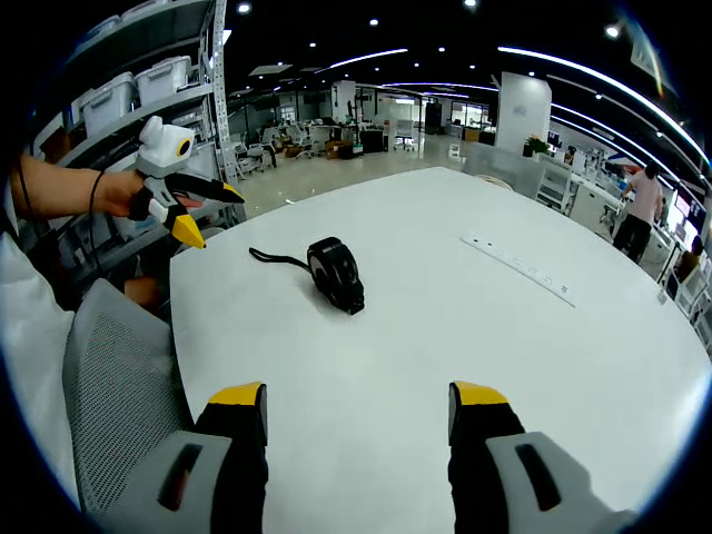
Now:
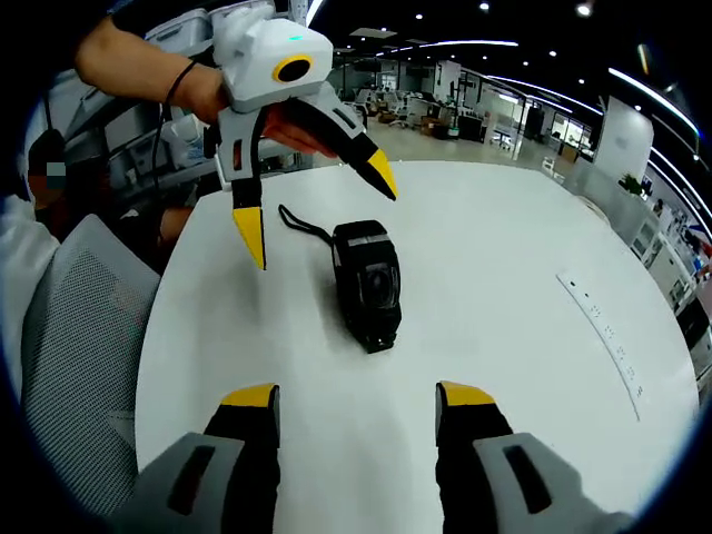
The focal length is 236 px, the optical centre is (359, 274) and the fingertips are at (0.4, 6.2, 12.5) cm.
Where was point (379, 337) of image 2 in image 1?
[354, 301]
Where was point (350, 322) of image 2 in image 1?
[335, 298]
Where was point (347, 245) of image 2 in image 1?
[322, 252]
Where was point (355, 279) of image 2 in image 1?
[332, 269]
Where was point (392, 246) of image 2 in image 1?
[346, 247]
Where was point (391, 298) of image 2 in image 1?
[354, 276]
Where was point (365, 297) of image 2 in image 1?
[341, 277]
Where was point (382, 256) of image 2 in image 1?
[343, 253]
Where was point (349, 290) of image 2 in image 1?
[330, 277]
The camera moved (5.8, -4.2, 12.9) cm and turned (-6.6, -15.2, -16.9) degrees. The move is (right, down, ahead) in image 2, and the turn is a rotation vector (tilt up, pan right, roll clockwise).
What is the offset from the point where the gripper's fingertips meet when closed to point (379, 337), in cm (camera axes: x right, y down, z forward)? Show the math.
Match in image 1: (354, 301)
Lens distortion: small
Without the rotation = (354, 301) rotated by (6.6, 15.2, 16.9) degrees = (413, 281)
Shift in y = 281 - 337 = -56 px
Pixels from centre = 281 - 274 = 7 px
Depth = (focal length * move down - pixels from centre * move ahead) / shift = (236 * (-4.2) - 7 * 12.9) / (-56) = (-991.2 - 90.3) / (-56) = -1081.5 / (-56) = 19.3 cm
Right of the camera ≈ 1.7 cm
Down from the camera ≈ 5.3 cm
Offset = (right, down, depth) - fingertips = (1.7, 5.3, 19.3) - (0.4, 6.2, 12.5) = (1.3, -0.9, 6.8) cm
If I closed now, would that point be between the fingertips? no
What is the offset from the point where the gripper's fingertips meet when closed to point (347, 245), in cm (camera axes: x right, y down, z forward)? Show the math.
Match in image 1: (322, 252)
Lens distortion: small
Without the rotation = (322, 252) rotated by (6.6, 15.2, 16.9) degrees = (396, 224)
Shift in x = 396 - 347 = 49 px
Pixels from centre = 396 - 359 = 37 px
Depth = (focal length * move right - pixels from centre * move ahead) / shift = (236 * 5.8 - 37 * 12.9) / 49 = (1368.8 - 477.3) / 49 = 891.5 / 49 = 18.2 cm
Right of the camera = (x - centre x) * depth / focal length = (347 - 359) * 18.2 / 236 = -0.9 cm
Down from the camera = (y - centre y) * depth / focal length = (245 - 274) * 18.2 / 236 = -2.2 cm
Offset = (right, down, depth) - fingertips = (-0.9, -2.2, 18.2) - (0.4, 6.2, 12.5) = (-1.3, -8.4, 5.7) cm
If I closed now, would that point be between the fingertips? no
